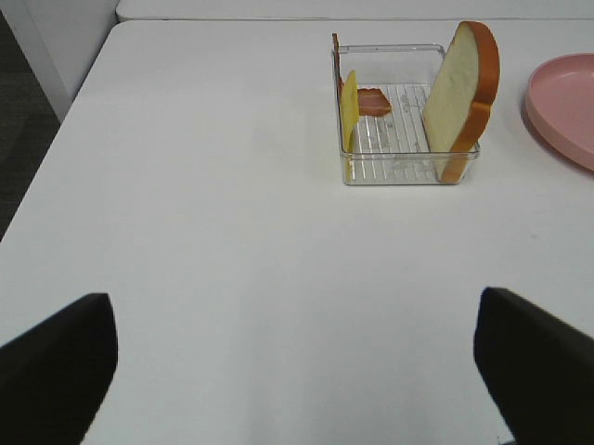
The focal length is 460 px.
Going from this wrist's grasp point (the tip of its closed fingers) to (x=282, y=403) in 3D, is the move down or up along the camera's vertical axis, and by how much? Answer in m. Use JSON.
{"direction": "down", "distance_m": 0.115}

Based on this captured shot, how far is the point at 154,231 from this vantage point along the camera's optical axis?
43.9 centimetres

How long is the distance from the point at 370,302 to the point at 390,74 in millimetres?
321

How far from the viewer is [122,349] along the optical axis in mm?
363

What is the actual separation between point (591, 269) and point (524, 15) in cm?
44.7

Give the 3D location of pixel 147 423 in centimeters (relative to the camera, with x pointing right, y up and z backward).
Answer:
(-10.5, -15.7, -32.8)

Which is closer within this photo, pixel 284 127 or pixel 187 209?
pixel 187 209

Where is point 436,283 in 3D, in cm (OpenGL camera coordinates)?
(12.3, -7.1, -40.1)

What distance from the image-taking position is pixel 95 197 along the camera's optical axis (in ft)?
1.533

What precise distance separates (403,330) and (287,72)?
1.224ft

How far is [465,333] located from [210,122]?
35.4 cm

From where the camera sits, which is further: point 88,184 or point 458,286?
point 88,184

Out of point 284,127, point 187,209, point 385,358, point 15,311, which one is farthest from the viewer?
point 284,127

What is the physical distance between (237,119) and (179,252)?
0.195m

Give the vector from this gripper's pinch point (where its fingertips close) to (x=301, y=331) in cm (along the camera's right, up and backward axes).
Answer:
(0.5, -7.3, -25.1)

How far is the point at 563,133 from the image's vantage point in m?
0.480

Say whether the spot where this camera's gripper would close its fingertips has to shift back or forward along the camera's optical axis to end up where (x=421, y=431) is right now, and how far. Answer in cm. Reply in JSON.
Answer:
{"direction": "forward", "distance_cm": 20.3}

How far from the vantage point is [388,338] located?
368mm

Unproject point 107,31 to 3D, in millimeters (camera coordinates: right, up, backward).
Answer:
(-275, 251, -676)

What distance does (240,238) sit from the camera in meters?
0.433

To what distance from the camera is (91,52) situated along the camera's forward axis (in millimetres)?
633

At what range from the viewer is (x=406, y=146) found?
51.4 centimetres

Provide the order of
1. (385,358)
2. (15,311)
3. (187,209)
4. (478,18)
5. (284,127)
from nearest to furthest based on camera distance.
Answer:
1. (385,358)
2. (15,311)
3. (187,209)
4. (284,127)
5. (478,18)

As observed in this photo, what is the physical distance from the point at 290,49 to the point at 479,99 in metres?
0.319

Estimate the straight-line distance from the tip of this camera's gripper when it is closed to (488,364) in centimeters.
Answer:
4.9

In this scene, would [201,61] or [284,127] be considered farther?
[201,61]

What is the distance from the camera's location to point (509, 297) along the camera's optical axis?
0.361ft
